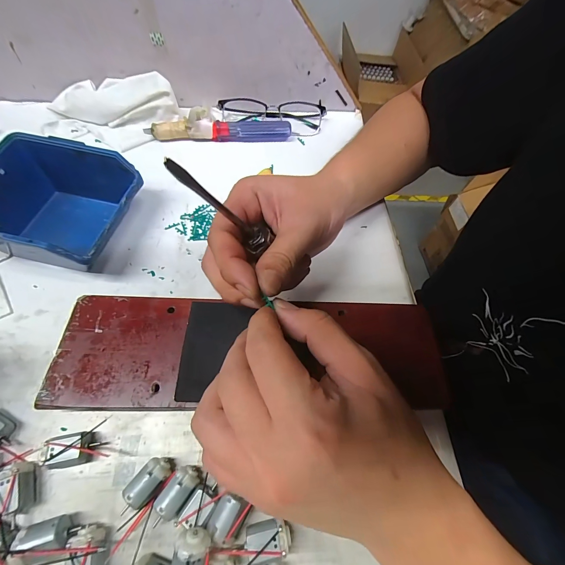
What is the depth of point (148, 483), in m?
0.180
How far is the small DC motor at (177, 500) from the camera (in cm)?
18.8
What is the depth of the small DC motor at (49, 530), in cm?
17.4
